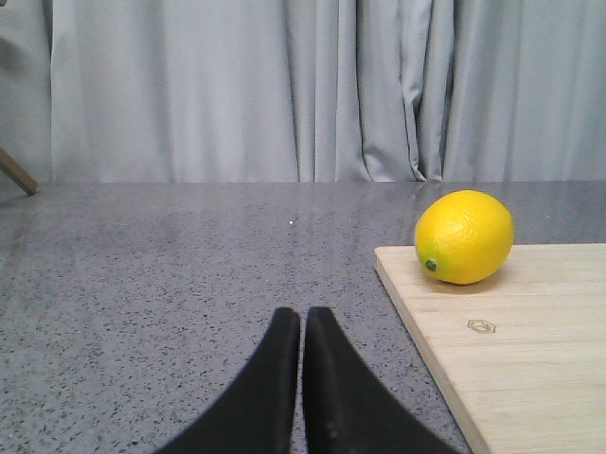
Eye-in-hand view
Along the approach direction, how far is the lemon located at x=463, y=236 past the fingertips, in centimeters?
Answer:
20.1 centimeters
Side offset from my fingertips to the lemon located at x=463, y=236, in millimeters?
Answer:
right 115 millimeters
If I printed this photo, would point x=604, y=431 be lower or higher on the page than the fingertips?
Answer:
lower
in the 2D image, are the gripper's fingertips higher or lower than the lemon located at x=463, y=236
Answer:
lower
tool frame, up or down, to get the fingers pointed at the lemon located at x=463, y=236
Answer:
down
